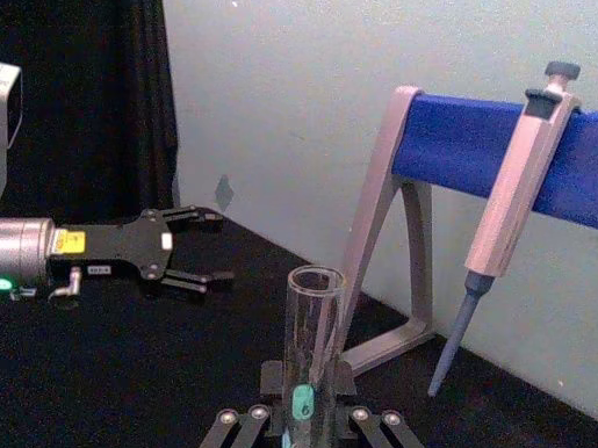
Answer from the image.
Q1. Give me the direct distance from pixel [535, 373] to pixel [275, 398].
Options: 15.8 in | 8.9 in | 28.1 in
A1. 15.8 in

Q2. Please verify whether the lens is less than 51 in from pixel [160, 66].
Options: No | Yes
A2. Yes

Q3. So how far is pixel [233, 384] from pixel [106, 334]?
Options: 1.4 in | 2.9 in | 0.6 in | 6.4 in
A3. 6.4 in

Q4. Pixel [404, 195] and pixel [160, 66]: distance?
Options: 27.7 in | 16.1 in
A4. 27.7 in

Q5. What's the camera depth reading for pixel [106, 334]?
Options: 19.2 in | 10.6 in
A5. 19.2 in

